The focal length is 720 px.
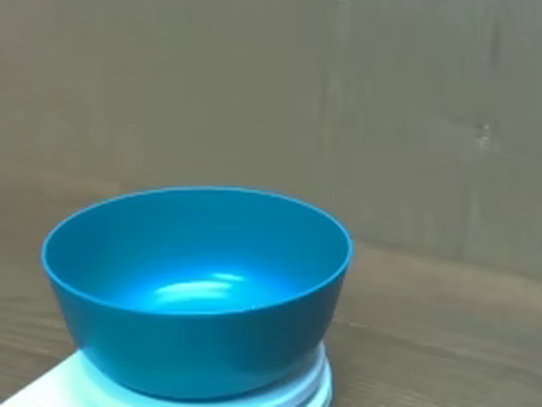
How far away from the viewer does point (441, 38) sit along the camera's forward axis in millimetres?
598

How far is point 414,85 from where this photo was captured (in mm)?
618

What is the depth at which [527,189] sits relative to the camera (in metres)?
0.592

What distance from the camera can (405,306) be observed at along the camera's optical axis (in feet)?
1.801

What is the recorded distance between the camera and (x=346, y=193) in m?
0.676

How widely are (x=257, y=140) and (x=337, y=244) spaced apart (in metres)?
0.313

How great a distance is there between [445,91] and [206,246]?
261 millimetres

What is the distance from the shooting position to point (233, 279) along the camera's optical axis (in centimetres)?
46.9

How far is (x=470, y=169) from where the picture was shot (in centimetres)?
61.3

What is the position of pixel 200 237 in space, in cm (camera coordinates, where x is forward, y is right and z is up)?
(47.3, -4.6, -2.3)

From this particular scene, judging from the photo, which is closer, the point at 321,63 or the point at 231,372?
the point at 231,372

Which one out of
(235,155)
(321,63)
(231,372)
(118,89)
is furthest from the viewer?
(118,89)

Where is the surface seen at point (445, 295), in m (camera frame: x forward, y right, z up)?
(0.572, 0.142, -0.075)

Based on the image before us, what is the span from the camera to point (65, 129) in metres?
0.824

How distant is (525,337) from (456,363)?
7.1cm

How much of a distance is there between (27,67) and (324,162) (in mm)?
368

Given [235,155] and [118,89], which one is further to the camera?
[118,89]

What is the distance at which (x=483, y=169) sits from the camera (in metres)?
0.607

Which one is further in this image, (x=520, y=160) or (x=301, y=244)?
(x=520, y=160)

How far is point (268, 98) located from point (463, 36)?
0.192 metres

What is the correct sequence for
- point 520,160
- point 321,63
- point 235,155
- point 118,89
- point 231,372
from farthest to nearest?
1. point 118,89
2. point 235,155
3. point 321,63
4. point 520,160
5. point 231,372

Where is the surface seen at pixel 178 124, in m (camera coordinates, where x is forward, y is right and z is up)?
(0.748, -0.094, 0.078)

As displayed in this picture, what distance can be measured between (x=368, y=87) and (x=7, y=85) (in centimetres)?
44.0
